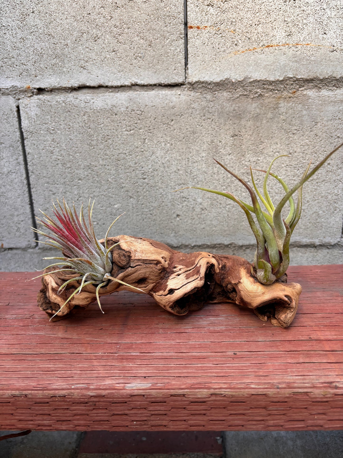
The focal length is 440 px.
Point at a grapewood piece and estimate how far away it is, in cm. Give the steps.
Pixel: (177, 283)
Edges: (45, 276), (299, 290)
Size in pixels = √((299 − 45)² + (290 − 276)²) = 254 px
True size ≈ 26.5 cm
Depth = focal length × true size / size in pixels = 440 × 26.5 / 254 = 45.9 cm
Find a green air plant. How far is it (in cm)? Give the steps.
Pixel: (79, 249)
Edges: (53, 204), (103, 313)
Size in pixels = √((103 − 53)² + (313 − 204)²) = 120 px
True size ≈ 12.2 cm
Depth = focal length × true size / size in pixels = 440 × 12.2 / 120 = 44.7 cm
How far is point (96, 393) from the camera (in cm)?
40.1
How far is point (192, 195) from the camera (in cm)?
61.3
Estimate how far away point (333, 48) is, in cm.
55.5
